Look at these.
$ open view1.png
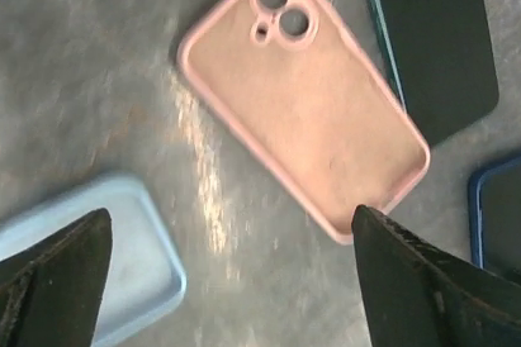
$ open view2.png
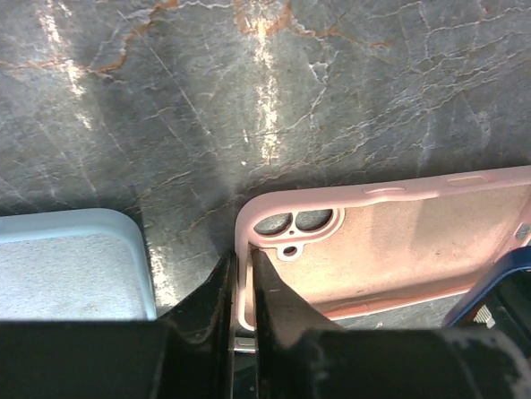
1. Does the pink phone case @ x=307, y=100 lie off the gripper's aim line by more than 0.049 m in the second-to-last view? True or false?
True.
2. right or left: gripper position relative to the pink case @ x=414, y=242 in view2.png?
left
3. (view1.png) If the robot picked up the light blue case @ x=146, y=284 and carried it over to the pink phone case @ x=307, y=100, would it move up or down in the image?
up
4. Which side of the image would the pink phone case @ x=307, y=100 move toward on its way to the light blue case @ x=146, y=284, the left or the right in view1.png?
left
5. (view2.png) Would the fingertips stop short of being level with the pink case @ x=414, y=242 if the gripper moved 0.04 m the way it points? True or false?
False.
